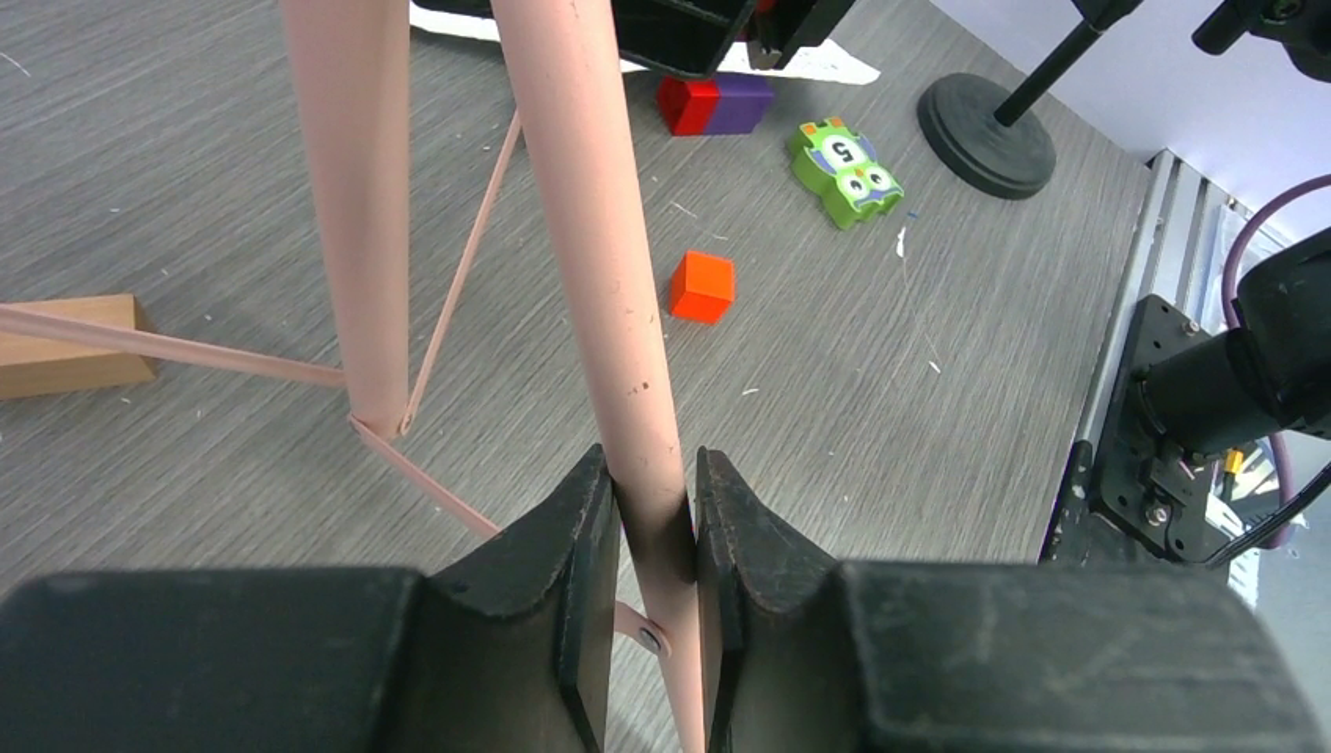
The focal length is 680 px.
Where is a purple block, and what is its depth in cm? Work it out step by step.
Location: (746, 93)
Edges: (738, 74), (738, 134)
Span in pixels = 134 − 74 = 60 px
Real span ≈ 3.6 cm
Depth = focal length × real span / span in pixels = 680 × 3.6 / 60 = 40.8 cm
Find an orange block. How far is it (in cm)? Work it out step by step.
Location: (705, 273)
Edges: (696, 321), (710, 257)
Span in pixels = √((710 − 696)² + (321 − 257)²) = 66 px
Real span ≈ 3.3 cm
Depth = focal length × real span / span in pixels = 680 × 3.3 / 66 = 34.0 cm
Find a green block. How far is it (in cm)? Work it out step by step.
Location: (838, 171)
Edges: (802, 124), (878, 212)
Span in pixels = √((878 − 802)² + (212 − 124)²) = 116 px
Real span ≈ 7.2 cm
Depth = focal length × real span / span in pixels = 680 × 7.2 / 116 = 42.2 cm
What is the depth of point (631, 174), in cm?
9.5
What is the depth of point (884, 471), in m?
0.35
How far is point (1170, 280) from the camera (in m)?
0.51
